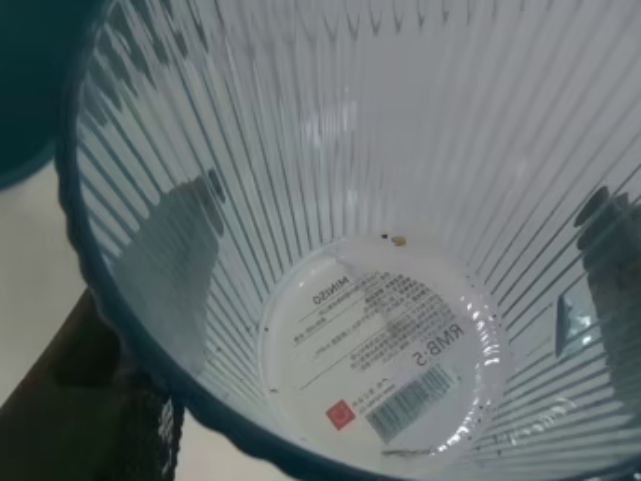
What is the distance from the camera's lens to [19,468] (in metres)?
0.07

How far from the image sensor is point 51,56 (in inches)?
9.22

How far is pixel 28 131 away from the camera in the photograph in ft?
0.68

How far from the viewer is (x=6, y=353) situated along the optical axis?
0.28 metres

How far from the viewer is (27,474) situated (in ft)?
0.22

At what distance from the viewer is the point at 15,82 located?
22.7 cm

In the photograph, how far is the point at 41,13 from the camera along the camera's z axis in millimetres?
248

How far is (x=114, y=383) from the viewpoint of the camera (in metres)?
0.08
